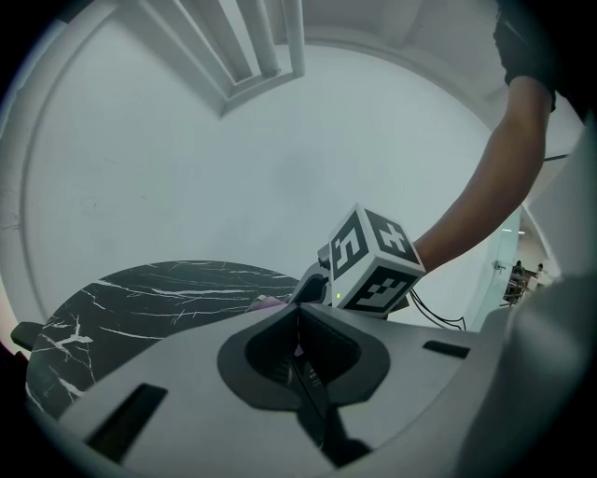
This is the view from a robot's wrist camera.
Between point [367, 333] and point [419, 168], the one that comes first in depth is point [367, 333].
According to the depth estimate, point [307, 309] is 9.6 cm from the camera.
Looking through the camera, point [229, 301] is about 36.3 cm away.
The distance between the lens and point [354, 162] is 70.8 cm.
